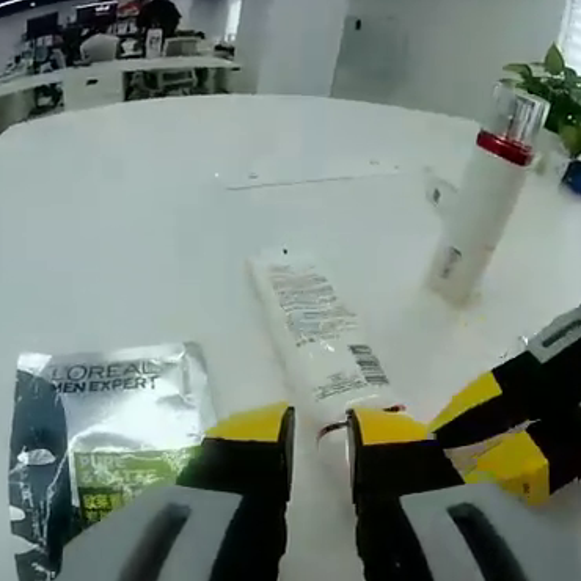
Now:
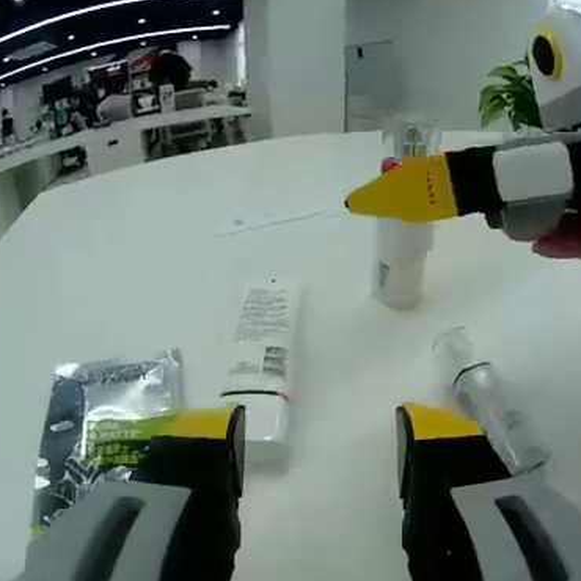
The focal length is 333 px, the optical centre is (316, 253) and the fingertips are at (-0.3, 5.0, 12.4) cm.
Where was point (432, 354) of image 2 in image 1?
[497, 358]
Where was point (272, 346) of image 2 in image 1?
[355, 344]
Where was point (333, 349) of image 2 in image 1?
[396, 348]
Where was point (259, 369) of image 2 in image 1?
[362, 379]
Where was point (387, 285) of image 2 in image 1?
[452, 274]
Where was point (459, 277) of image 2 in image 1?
[517, 270]
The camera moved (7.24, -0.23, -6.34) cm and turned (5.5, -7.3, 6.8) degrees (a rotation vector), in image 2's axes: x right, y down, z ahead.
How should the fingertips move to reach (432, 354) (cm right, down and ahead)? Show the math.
Match in image 1: (497, 358)
Lens distortion: too large to triangulate
Depth ~ 24.4 cm
Right of the camera ~ 9.2 cm
Down from the camera ~ 7.9 cm
Offset = (right, down, depth) - fingertips = (9.2, 7.9, 24.4) - (-0.3, 5.0, 12.4) = (9.5, 2.9, 12.0) cm
Between the fingers? no
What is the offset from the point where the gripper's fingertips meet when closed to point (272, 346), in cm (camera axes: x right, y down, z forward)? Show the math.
Match in image 1: (355, 344)
Lens distortion: small
Corrected for the turn = (355, 344) rotated by (-5.5, 7.3, -6.8) degrees = (414, 374)
Shift in x = 414 - 272 = 142 px
Pixels from centre = 414 - 316 = 98 px
Depth = (focal length * move right - pixels from centre * move ahead) / shift = (333 * 7.24 - 98 * (-6.34)) / 142 = (2410.92 - (-621.32)) / 142 = 3032.24 / 142 = 21.4 cm
Right of the camera ~ -2.9 cm
Down from the camera ~ 6.1 cm
Offset = (right, down, depth) - fingertips = (-2.9, 6.1, 21.4) - (-0.3, 5.0, 12.4) = (-2.6, 1.1, 9.0) cm
Between the fingers? no
